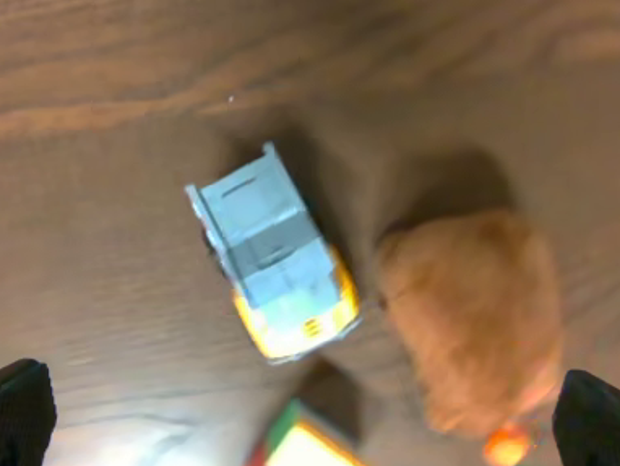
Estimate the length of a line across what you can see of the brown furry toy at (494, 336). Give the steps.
Physical size ~ 7.4 cm
Edges: (411, 362), (562, 316)
Size in pixels = sqrt((562 - 411)**2 + (362 - 316)**2) = 158 px
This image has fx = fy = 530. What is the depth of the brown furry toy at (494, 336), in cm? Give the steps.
Depth = focal length * physical size / size in pixels = 530 * 7.4 / 158 = 24.8 cm
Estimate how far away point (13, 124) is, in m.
0.31
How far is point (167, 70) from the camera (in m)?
0.32
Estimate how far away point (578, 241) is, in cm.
31.6
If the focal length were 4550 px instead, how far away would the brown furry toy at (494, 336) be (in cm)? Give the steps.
Depth = focal length * physical size / size in pixels = 4550 * 7.4 / 158 = 213.1 cm
